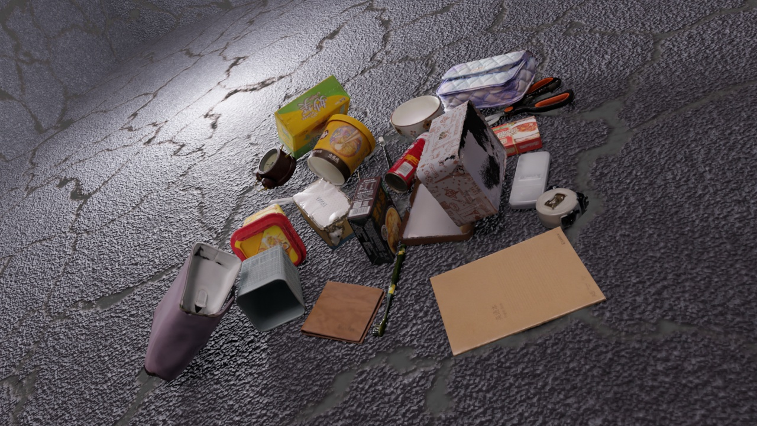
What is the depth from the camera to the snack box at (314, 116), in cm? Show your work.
Edge pixels: (279, 140), (348, 94)
Actual size across the view ≈ 19.0 cm
Size in pixels = √((348 − 279)² + (140 − 94)²) = 83 px
Focal length ≈ 540 px
Distance = focal length × actual size / size in pixels = 540 × 19.0 / 83 = 123.6 cm
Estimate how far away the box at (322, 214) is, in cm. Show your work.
Edge pixels: (310, 184), (347, 239)
Actual size across the view ≈ 13.1 cm
Size in pixels = √((347 − 310)² + (239 − 184)²) = 66 px
Distance = focal length × actual size / size in pixels = 540 × 13.1 / 66 = 107.2 cm
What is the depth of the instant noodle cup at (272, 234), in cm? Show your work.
Edge pixels: (229, 243), (303, 243)
Actual size across the view ≈ 14.0 cm
Size in pixels = 303 − 229 = 74 px
Distance = focal length × actual size / size in pixels = 540 × 14.0 / 74 = 102.2 cm
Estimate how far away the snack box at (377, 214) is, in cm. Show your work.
Edge pixels: (357, 184), (394, 259)
Actual size across the view ≈ 14.4 cm
Size in pixels = √((394 − 357)² + (259 − 184)²) = 84 px
Distance = focal length × actual size / size in pixels = 540 × 14.4 / 84 = 92.6 cm
